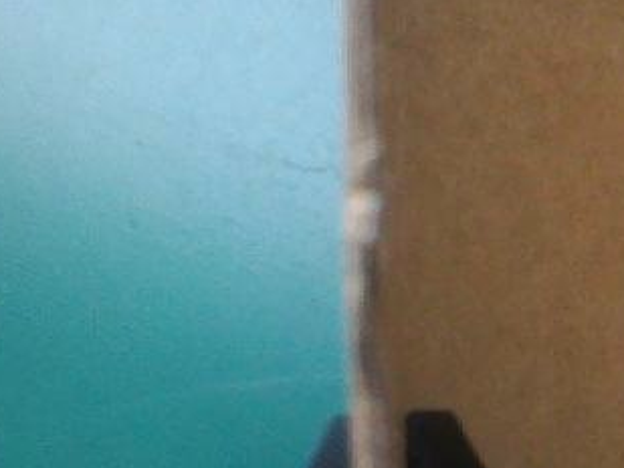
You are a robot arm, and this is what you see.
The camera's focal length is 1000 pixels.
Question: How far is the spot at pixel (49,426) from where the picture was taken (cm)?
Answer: 44.4 centimeters.

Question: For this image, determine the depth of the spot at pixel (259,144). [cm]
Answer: 41.4 centimeters.

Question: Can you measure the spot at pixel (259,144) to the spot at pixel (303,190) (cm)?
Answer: 2.9 centimeters.

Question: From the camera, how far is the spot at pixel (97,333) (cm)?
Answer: 43.9 centimeters.

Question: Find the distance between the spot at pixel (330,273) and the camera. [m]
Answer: 0.392 meters.

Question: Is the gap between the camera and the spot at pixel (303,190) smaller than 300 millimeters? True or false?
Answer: False.

